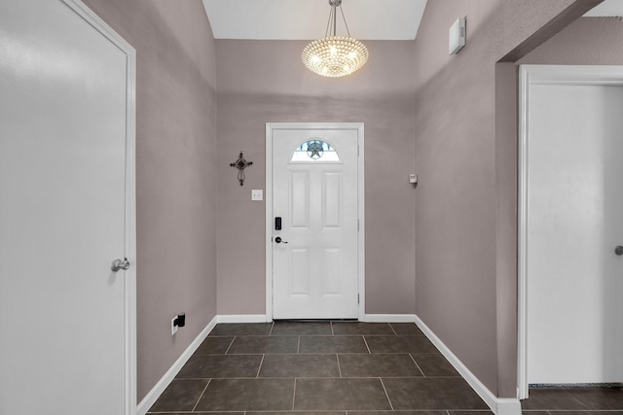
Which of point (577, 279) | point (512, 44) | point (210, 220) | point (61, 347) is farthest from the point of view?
point (210, 220)

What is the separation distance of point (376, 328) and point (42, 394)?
2.51 meters

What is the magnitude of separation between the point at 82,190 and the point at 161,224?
2.27 feet

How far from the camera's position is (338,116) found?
122 inches

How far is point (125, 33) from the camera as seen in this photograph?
5.03 ft

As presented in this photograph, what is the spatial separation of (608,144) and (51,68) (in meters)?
2.95

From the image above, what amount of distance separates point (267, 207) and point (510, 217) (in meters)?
2.11

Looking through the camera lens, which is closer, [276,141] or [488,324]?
[488,324]

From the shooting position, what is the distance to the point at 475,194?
1916 millimetres

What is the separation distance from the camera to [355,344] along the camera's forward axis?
8.41 ft

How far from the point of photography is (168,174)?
6.62 feet

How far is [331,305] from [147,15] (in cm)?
282

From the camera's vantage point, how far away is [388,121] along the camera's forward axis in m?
3.10

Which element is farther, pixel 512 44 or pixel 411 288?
pixel 411 288

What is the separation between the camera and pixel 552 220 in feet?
6.15

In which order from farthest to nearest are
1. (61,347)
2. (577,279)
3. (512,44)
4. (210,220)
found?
(210,220), (577,279), (512,44), (61,347)

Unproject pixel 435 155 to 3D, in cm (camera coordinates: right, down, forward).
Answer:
(107, -44, 255)

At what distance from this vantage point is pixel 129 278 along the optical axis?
5.10 feet

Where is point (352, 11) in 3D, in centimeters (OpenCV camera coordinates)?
(40, -189, 284)

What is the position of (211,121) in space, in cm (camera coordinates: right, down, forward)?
(-99, -85, 294)

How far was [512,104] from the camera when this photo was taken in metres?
1.69

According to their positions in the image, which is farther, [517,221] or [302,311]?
[302,311]

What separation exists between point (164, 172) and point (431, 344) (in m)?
2.56
